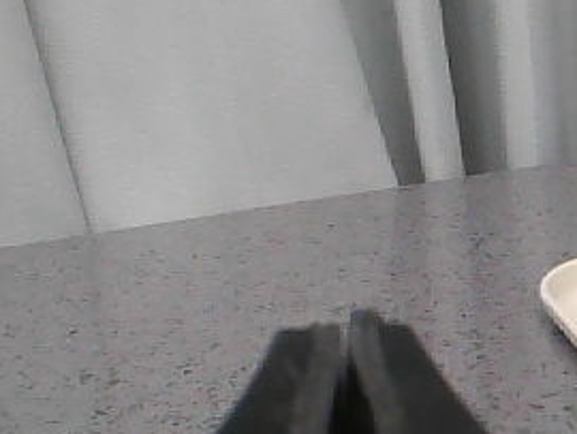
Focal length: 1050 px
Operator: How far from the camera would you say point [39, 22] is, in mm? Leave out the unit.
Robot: 622
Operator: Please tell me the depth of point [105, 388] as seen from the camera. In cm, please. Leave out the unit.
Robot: 43.2
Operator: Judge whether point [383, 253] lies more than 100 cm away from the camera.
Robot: No
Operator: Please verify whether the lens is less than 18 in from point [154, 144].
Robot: No
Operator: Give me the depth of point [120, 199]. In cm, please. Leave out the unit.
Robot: 64.5
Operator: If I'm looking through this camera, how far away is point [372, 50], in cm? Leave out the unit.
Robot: 64.3
